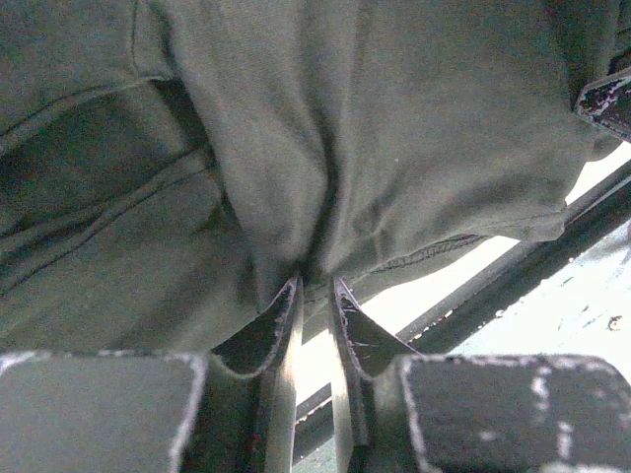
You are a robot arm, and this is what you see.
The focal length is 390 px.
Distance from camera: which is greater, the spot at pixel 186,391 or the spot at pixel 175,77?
The spot at pixel 175,77.
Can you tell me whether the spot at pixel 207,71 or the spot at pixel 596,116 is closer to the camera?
It's the spot at pixel 207,71.
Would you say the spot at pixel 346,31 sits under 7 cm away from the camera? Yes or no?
no
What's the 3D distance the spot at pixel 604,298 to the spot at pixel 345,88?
My estimate is 23.3 cm.
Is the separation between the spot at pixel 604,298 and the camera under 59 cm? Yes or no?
yes
